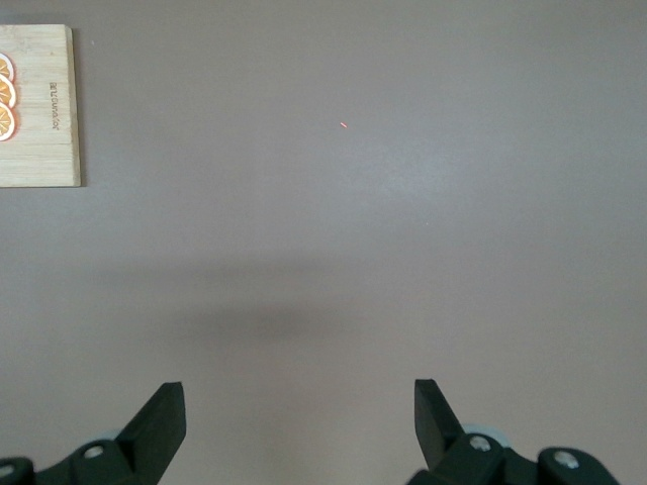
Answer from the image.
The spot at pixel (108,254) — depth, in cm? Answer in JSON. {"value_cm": 61.8}
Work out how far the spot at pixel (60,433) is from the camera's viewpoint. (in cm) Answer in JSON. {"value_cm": 65.1}
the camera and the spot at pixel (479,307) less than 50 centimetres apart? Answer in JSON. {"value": false}
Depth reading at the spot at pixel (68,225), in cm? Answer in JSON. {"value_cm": 61.6}
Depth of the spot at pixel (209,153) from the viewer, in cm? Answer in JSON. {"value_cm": 59.6}
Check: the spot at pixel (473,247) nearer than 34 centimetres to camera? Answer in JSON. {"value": false}
